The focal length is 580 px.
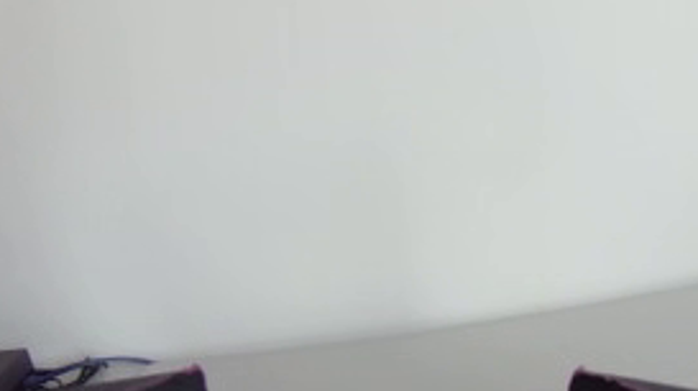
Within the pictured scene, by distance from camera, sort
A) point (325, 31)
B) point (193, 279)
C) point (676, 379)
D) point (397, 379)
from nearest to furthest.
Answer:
1. point (676, 379)
2. point (397, 379)
3. point (325, 31)
4. point (193, 279)

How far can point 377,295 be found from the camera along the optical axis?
738 mm

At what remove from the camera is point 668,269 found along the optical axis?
0.72 m

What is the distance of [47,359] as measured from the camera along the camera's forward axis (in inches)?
30.83

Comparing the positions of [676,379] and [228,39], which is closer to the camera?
[676,379]

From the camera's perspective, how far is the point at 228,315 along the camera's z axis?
75.3 cm

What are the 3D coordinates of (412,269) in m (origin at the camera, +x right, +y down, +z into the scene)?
(0.081, 0.094, 0.729)

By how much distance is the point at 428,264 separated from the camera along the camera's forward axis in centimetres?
72.7

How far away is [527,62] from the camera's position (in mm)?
669

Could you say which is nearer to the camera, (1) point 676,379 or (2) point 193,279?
(1) point 676,379

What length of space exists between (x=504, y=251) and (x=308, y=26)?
1.222 ft

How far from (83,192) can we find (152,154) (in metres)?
0.12

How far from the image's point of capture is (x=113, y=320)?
30.03 inches

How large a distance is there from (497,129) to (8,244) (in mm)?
697

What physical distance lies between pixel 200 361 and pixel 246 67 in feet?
1.28

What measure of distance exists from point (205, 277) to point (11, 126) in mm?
352

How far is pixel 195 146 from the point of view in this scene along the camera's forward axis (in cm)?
70.6

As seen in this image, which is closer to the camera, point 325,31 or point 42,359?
point 325,31

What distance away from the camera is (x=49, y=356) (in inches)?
30.80

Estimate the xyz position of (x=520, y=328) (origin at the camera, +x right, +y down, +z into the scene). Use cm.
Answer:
(21.3, 16.5, 68.7)

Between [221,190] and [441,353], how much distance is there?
0.34m

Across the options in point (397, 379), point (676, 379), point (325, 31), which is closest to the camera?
point (676, 379)

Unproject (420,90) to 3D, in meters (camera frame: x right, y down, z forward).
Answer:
(0.084, -0.126, 0.681)
